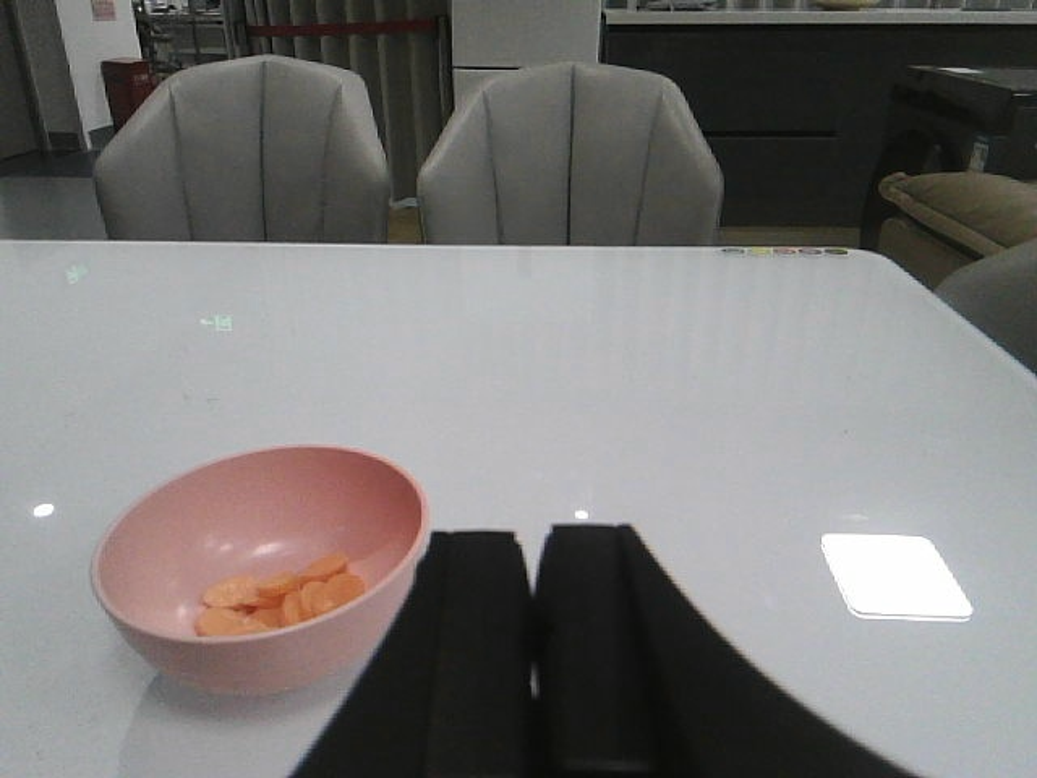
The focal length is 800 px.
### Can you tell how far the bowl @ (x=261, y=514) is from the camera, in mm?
~388 millimeters

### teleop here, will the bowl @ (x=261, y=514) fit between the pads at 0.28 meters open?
Yes

